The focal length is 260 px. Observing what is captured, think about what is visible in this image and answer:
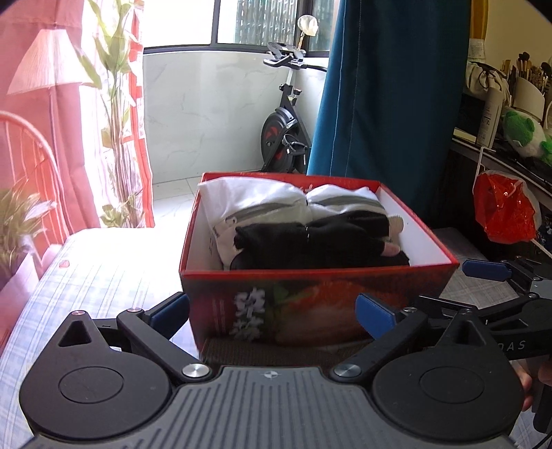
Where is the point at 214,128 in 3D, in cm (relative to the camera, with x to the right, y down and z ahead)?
(-43.9, -80.8, 183.9)

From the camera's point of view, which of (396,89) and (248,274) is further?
(396,89)

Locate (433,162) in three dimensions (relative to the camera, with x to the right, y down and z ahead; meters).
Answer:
(0.338, -0.148, 0.448)

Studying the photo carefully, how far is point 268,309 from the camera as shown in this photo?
236 millimetres

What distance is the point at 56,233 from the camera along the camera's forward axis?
0.384m

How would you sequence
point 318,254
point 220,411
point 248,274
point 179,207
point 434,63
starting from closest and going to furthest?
1. point 220,411
2. point 248,274
3. point 318,254
4. point 434,63
5. point 179,207

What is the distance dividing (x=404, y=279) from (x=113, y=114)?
76.1 centimetres

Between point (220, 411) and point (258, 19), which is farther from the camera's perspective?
point (258, 19)

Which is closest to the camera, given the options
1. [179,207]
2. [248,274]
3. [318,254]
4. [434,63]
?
[248,274]

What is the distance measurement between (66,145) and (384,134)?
0.641 meters

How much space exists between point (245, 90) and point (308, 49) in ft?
2.225

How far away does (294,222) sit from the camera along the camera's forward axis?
0.997ft

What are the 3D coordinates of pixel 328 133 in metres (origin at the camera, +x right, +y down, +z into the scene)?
(0.114, -0.198, 0.478)

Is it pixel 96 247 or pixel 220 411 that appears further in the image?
pixel 96 247

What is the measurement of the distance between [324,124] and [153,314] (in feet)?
1.608

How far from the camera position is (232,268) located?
291 mm

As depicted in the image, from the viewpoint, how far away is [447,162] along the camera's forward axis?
1.751 ft

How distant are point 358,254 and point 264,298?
133mm

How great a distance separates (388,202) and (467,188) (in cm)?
33.5

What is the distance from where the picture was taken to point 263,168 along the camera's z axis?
1.920m

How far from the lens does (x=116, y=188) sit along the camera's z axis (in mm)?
653

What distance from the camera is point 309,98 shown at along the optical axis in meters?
1.571

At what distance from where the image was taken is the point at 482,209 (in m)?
0.371
